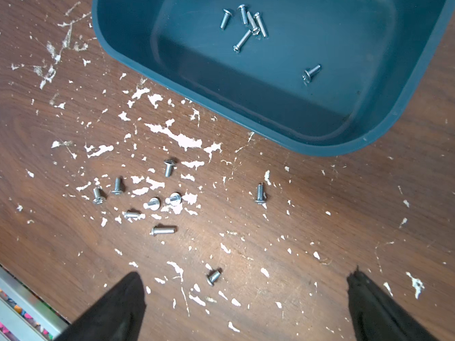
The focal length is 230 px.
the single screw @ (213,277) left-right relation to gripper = Left.
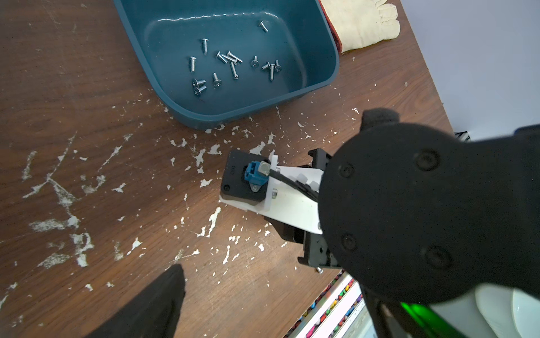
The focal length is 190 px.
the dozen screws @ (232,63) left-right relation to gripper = Left.
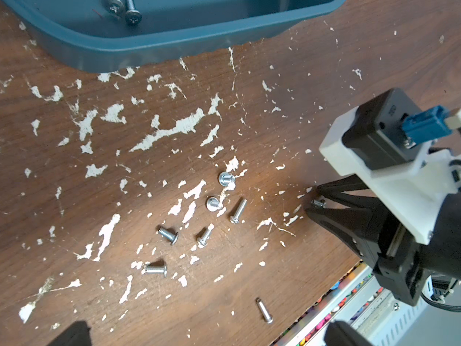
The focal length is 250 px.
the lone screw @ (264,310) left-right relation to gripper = Right.
